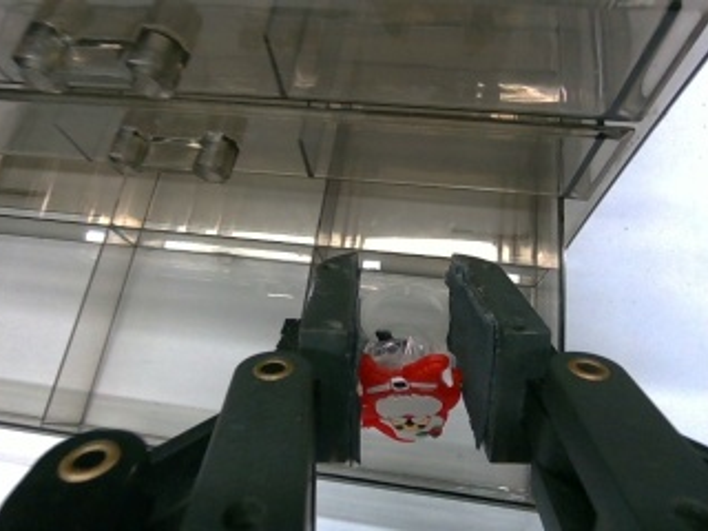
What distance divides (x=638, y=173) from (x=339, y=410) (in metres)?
0.16

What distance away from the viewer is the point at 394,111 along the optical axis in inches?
4.31

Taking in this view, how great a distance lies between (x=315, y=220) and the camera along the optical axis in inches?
6.98

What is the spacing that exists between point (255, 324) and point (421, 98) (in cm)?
9.6

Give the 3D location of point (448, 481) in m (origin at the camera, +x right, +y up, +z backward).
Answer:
(0.028, -0.064, -0.141)

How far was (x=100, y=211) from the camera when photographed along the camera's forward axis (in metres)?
0.19

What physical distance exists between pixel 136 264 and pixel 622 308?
0.561 ft

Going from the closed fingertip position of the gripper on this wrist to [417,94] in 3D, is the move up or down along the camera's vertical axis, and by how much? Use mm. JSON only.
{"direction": "up", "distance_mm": 44}

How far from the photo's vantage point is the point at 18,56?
0.10m

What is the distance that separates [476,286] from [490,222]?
0.294 feet

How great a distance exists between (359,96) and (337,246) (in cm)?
7.3

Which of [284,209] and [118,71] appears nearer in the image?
[118,71]

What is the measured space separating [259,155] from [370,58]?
0.161ft

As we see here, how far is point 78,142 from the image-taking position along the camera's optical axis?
0.14 meters

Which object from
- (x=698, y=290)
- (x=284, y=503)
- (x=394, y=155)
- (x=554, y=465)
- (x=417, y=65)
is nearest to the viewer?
(x=284, y=503)

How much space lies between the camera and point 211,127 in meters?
0.12

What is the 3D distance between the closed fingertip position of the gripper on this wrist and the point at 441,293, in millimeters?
50

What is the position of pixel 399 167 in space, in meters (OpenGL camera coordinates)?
(0.012, 0.027, -0.130)

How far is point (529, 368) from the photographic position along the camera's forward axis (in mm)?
73

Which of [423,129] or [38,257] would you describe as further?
[38,257]

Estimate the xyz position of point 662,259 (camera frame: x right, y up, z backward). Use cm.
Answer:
(10.6, 0.2, -16.1)

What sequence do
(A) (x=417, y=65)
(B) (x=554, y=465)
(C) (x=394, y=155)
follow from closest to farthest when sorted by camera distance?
(B) (x=554, y=465)
(A) (x=417, y=65)
(C) (x=394, y=155)

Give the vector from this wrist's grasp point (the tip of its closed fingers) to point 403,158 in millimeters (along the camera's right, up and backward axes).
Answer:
(2, 34, -13)

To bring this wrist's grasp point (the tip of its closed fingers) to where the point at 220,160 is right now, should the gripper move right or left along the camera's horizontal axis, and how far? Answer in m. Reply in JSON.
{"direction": "left", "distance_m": 0.046}

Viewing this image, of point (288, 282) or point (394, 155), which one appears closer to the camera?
point (394, 155)

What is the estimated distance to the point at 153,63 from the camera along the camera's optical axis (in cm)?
9.7

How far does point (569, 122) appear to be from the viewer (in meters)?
0.10
